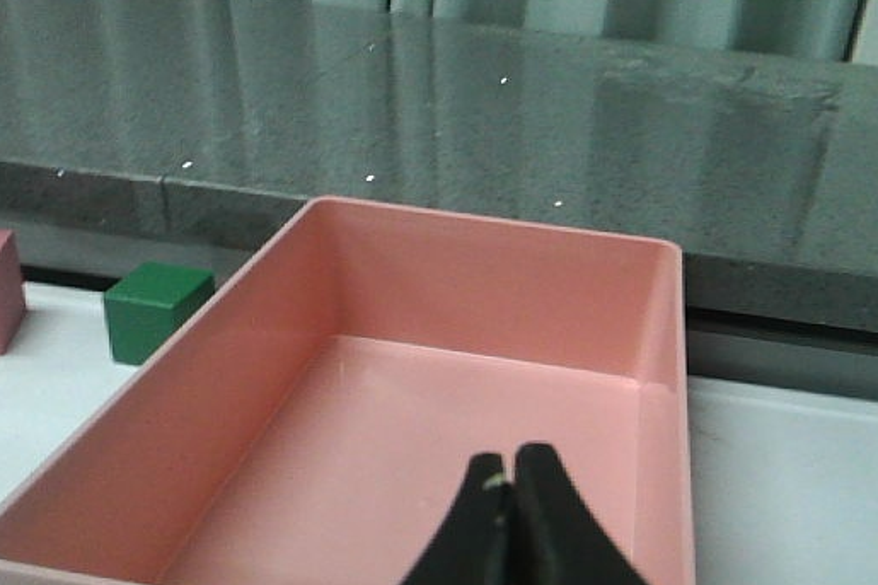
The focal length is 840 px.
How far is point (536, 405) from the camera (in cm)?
53.0
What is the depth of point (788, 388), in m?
0.574
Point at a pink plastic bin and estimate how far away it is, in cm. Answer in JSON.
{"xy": [241, 507], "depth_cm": 43.3}
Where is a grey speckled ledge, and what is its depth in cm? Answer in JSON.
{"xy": [849, 196], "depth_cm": 64.3}
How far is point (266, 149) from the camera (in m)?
0.629
